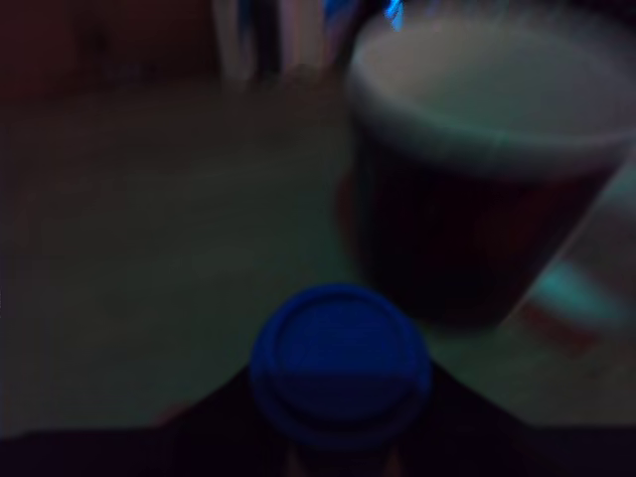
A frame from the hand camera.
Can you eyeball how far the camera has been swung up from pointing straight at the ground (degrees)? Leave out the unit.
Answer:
42
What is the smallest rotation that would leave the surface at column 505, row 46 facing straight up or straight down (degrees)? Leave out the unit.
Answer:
78
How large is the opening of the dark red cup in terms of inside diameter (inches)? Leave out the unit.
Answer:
3.0
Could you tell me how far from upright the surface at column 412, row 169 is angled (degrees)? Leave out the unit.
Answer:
1
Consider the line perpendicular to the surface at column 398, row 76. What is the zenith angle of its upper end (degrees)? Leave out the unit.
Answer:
81
